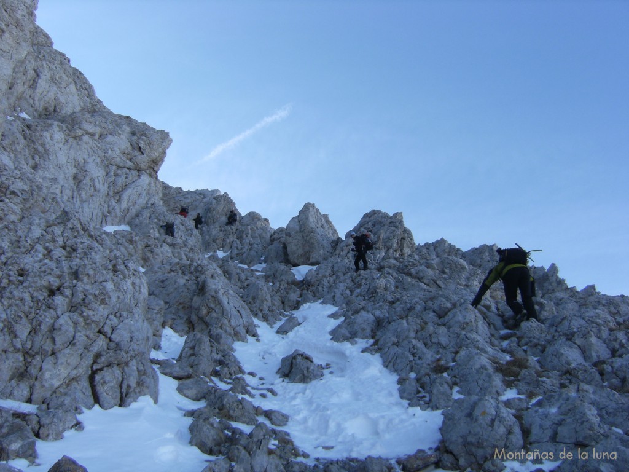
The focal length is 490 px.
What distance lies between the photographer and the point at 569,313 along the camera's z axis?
66.2 feet

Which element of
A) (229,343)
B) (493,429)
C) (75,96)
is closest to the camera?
(493,429)

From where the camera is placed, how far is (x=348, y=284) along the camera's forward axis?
28484mm

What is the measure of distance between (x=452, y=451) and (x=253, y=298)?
15761mm

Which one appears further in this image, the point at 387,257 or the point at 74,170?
the point at 387,257

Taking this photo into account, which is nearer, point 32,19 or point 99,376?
point 99,376

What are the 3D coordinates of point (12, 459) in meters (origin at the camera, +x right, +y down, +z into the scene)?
(-6.38, 4.72, 10.34)

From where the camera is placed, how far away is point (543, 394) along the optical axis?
15.6 metres

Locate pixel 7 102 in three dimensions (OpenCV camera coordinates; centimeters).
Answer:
(-1622, -705, 2580)

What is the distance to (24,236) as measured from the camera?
15.5 m

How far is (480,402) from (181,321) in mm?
13944

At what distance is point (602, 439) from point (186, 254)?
2322cm

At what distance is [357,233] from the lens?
36469 millimetres

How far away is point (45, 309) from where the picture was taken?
46.4 feet

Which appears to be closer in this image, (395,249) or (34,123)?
(34,123)

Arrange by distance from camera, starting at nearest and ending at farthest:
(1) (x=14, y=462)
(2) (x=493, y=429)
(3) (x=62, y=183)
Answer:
(1) (x=14, y=462), (2) (x=493, y=429), (3) (x=62, y=183)

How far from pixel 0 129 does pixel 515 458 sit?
25.8 meters

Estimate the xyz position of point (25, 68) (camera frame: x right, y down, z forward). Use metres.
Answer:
(-16.43, -9.51, 27.80)

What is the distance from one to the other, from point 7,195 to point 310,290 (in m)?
16.8

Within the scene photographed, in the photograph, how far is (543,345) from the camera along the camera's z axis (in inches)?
738

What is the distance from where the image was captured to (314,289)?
95.4 feet

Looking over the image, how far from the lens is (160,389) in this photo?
1585 centimetres

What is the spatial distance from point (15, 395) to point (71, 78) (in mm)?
25897
